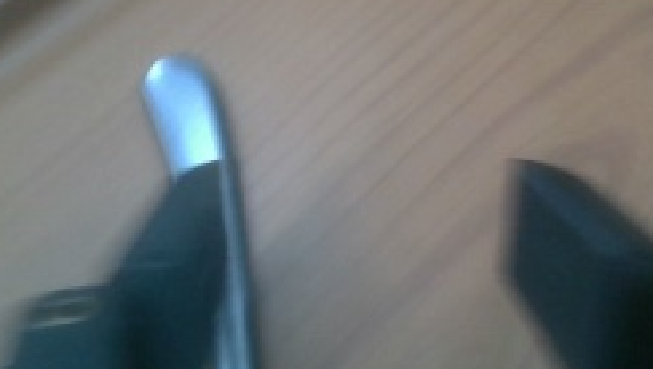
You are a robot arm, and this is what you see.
- the spot at (247, 319) camera depth: 128 mm.
- the spot at (606, 354) distance from lens: 74 mm.
- the spot at (614, 76)-the slim metal utensil handle closer to camera: The slim metal utensil handle.
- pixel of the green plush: Not in frame.
